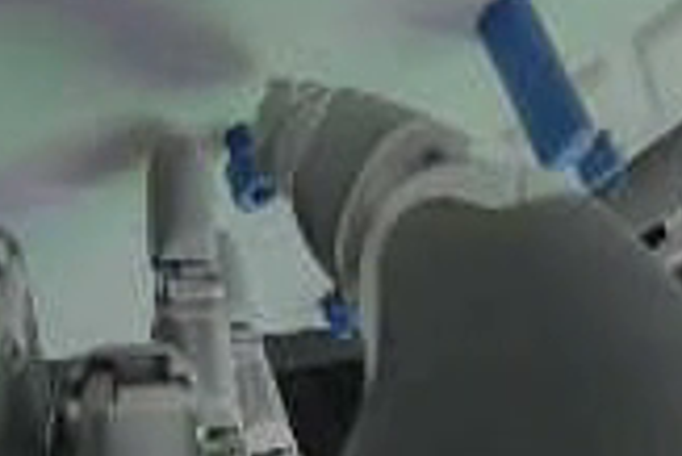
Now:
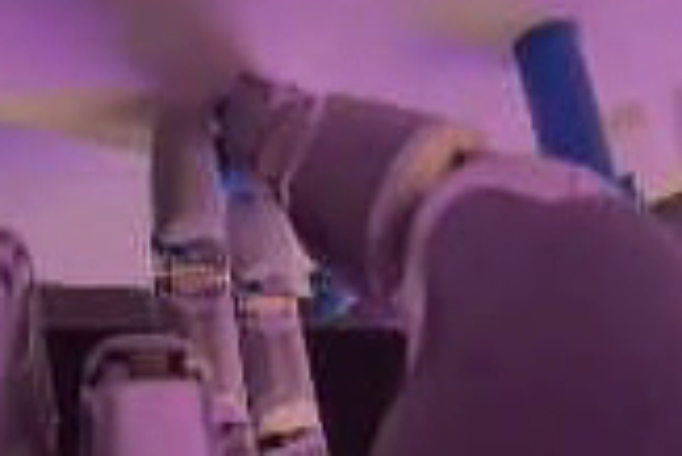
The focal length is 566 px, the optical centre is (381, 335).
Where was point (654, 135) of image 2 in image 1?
[622, 86]
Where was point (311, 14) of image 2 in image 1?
[302, 29]
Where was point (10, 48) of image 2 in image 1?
[43, 105]
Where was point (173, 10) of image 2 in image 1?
[184, 46]
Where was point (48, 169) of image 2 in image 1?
[78, 223]
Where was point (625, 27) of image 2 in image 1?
out of view
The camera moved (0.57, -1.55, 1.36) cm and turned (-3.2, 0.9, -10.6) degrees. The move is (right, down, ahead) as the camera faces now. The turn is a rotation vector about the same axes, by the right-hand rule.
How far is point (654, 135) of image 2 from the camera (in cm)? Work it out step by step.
Same point in image 1: (622, 86)
Lens distortion: too large to triangulate
Depth: about 23.0 cm
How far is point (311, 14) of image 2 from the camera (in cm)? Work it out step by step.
Same point in image 1: (302, 29)
Lens distortion: too large to triangulate
Depth: about 11.6 cm
